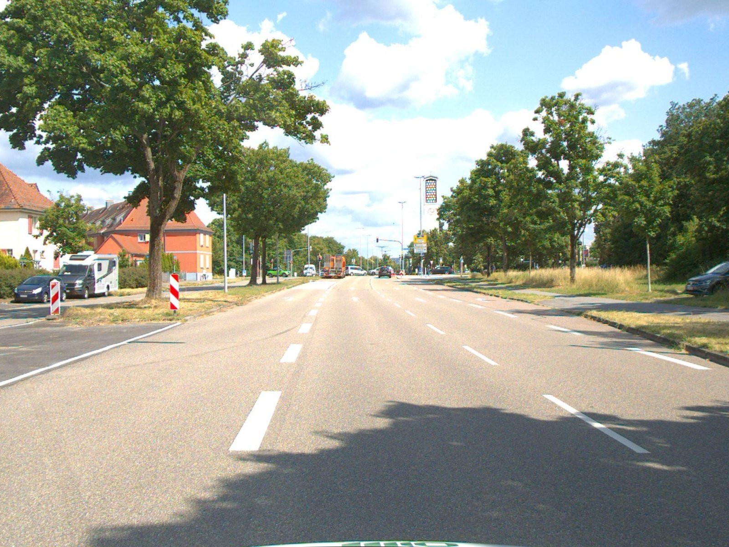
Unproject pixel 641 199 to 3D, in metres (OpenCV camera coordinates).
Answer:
(13.82, -3.49, 36.80)

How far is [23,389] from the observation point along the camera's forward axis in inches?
360

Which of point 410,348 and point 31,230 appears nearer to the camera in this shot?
point 410,348

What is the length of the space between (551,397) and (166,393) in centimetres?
469

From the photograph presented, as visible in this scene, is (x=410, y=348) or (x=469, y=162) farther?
(x=469, y=162)

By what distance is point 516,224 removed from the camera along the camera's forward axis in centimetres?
6244

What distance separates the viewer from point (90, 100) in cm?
2898

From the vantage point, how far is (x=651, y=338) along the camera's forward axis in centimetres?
1707

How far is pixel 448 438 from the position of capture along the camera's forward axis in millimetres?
6726

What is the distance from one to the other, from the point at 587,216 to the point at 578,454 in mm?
49784

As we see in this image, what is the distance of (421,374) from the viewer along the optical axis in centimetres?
1081

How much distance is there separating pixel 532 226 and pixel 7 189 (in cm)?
4214

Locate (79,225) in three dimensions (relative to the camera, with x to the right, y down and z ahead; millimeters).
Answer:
(-20496, -3266, 52804)

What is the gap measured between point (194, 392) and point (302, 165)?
5304 centimetres

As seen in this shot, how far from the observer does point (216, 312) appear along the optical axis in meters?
25.2

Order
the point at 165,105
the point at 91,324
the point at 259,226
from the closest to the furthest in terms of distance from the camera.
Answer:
the point at 91,324
the point at 165,105
the point at 259,226

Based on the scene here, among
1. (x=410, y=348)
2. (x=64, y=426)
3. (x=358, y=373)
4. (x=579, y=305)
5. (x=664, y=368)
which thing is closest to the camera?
(x=64, y=426)

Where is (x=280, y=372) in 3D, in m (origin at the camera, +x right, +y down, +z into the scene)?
(-1.23, 1.38, 10.73)

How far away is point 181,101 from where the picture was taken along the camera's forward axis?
2321 cm

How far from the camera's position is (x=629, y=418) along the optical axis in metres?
7.86

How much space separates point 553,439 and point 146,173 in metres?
25.6

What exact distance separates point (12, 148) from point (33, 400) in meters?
22.2

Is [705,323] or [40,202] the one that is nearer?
[705,323]
